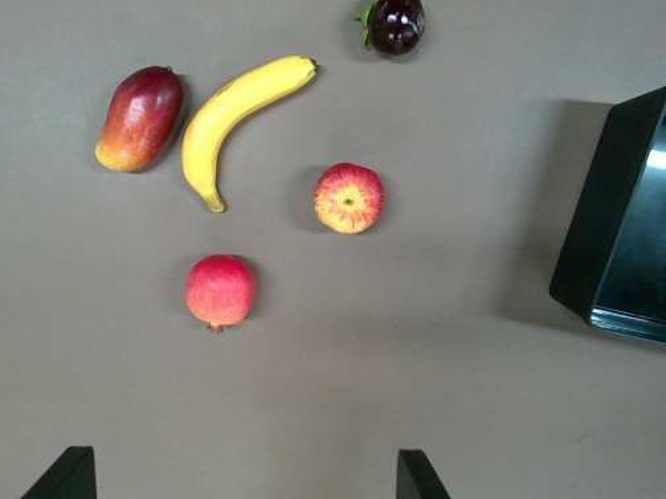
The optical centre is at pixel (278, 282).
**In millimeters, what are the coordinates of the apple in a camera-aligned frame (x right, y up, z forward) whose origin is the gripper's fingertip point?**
81, 147, 358

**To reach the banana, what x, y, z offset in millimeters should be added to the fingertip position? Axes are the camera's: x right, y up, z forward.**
-43, 234, 372

